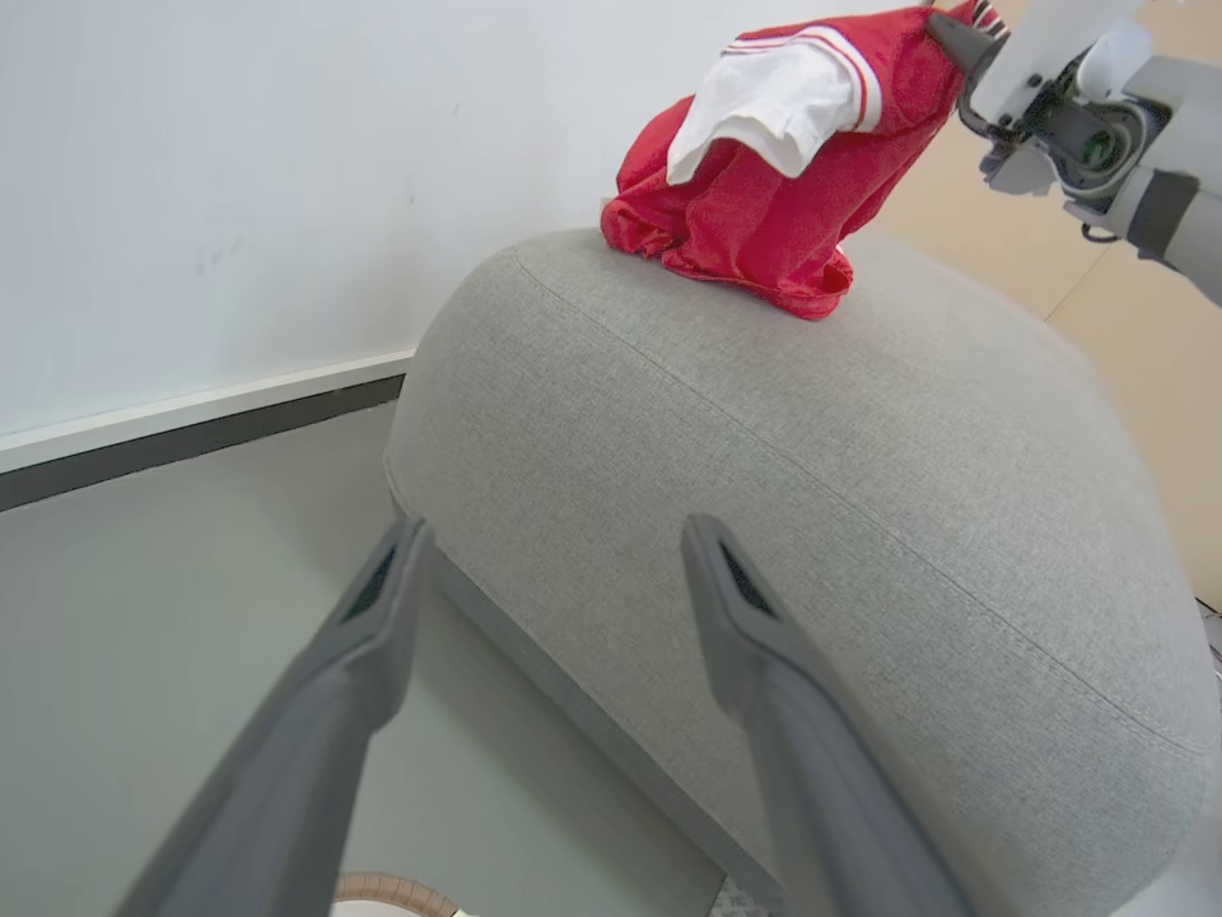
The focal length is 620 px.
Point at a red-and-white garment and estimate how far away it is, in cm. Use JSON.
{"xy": [758, 191], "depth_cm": 39.0}
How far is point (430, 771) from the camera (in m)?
0.476
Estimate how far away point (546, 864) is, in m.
0.455
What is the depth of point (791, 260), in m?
0.412
